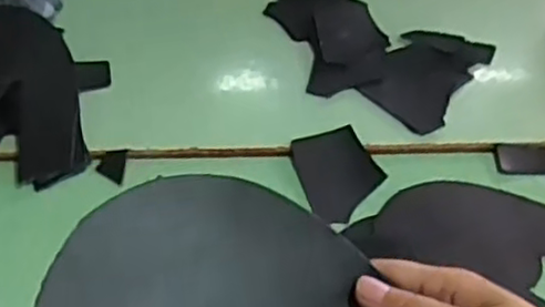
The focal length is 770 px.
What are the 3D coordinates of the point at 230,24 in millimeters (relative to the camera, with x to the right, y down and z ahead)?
(-49, -150, 896)

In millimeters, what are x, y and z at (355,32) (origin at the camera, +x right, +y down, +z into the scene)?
(92, -135, 862)

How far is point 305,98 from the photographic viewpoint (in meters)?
0.796

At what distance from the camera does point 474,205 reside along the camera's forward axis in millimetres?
696

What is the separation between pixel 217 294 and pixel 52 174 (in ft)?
1.264

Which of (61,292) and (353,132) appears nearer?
(61,292)

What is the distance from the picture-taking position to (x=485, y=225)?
67.6 cm

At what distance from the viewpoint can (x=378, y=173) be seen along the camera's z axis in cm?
71.6

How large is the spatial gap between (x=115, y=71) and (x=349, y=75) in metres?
0.250

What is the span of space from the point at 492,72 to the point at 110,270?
585mm

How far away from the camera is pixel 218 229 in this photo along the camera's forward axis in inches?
14.76

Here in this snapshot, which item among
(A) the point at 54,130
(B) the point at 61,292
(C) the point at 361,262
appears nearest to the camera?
(B) the point at 61,292

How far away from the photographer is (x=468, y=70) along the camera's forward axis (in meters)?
0.827

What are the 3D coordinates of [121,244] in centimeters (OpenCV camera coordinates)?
(-7.1, 4.3, 35.6)

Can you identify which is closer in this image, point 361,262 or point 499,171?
point 361,262

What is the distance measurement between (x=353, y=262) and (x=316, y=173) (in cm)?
33.7

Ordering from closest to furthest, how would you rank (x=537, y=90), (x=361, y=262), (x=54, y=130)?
(x=361, y=262) < (x=54, y=130) < (x=537, y=90)

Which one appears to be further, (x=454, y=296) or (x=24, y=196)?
(x=24, y=196)

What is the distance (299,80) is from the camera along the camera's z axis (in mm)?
815

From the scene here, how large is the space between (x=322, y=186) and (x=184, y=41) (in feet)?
0.893

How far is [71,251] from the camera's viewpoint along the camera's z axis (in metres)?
0.347

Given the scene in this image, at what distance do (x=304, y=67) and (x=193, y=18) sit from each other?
6.42 inches

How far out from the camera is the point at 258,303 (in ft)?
1.212
